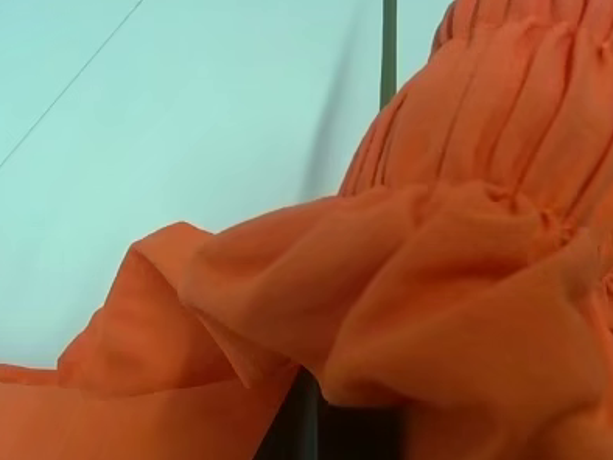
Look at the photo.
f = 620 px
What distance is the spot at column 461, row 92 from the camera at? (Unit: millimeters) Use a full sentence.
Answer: From where the picture was taken, the spot at column 461, row 92 is about 78 mm away.
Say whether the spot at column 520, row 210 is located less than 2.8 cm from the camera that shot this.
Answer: No.
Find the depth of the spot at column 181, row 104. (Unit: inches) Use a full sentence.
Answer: Seen from the camera, the spot at column 181, row 104 lies at a depth of 13.6 in.
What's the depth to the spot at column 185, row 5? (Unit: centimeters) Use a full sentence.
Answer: In camera coordinates, the spot at column 185, row 5 has a depth of 41.5 cm.
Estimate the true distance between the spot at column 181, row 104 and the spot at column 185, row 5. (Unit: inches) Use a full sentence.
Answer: The segment joining the spot at column 181, row 104 and the spot at column 185, row 5 has a length of 4.1 in.
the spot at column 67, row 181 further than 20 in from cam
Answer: No.
